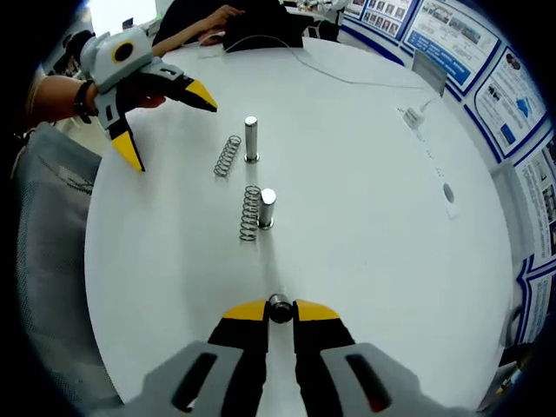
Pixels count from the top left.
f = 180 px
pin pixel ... column 278, row 306
